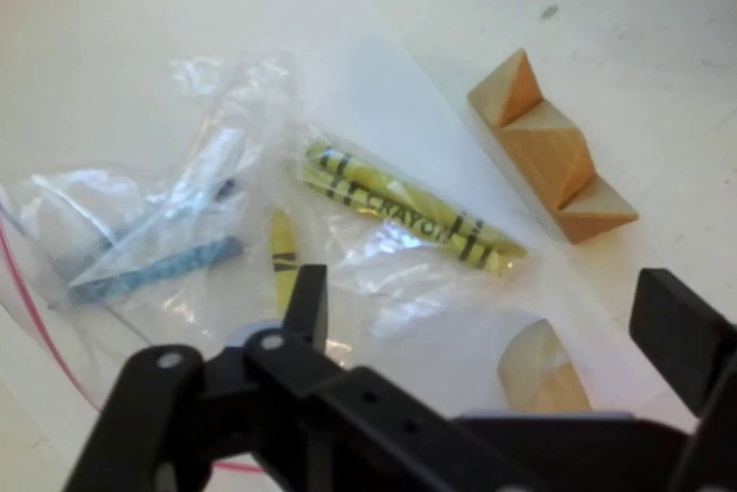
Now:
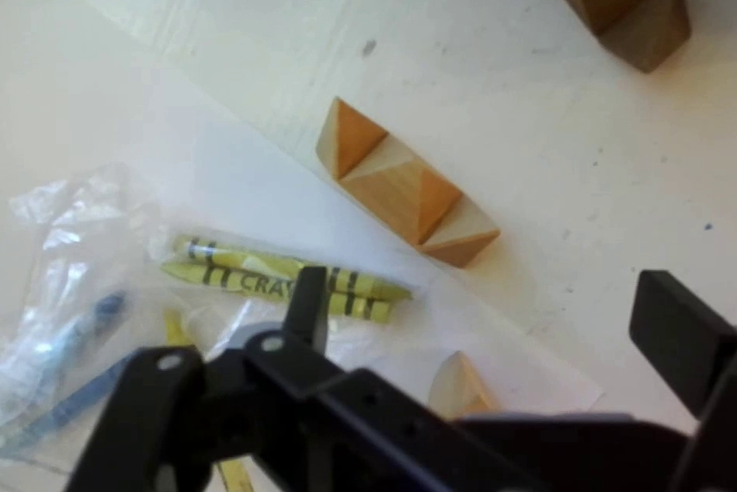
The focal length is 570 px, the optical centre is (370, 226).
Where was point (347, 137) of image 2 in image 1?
[518, 89]
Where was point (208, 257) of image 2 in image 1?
[340, 167]
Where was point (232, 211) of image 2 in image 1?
[365, 132]
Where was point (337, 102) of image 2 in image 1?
[521, 54]
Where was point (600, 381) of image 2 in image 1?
hidden
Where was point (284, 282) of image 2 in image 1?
[406, 211]
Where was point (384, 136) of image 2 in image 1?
[541, 99]
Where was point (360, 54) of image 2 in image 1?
[539, 16]
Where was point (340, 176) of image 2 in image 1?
[501, 124]
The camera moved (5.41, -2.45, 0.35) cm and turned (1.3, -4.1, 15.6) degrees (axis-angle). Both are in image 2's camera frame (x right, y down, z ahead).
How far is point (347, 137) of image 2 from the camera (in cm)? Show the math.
Match in image 1: (518, 89)
Lens distortion: small
Corrected for the turn = (518, 89) rotated by (-1.3, 4.1, -15.6) degrees = (519, 59)
Shift in x = 519 - 347 = 172 px
Pixels from centre = 519 - 370 = 149 px
Depth = (focal length * move right - pixels from centre * move ahead) / shift = (570 * 5.41 - 149 * 0.35) / 172 = (3083.7 - 52.15) / 172 = 3031.55 / 172 = 17.6 cm
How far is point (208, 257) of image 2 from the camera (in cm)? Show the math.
Match in image 1: (340, 167)
Lens distortion: small
Corrected for the turn = (340, 167) rotated by (-1.3, 4.1, -15.6) degrees = (367, 185)
Shift in x = 367 - 208 = 159 px
Pixels from centre = 367 - 370 = -3 px
Depth = (focal length * move right - pixels from centre * move ahead) / shift = (570 * 5.41 - (-3) * 0.35) / 159 = (3083.7 - (-1.05)) / 159 = 3084.75 / 159 = 19.4 cm
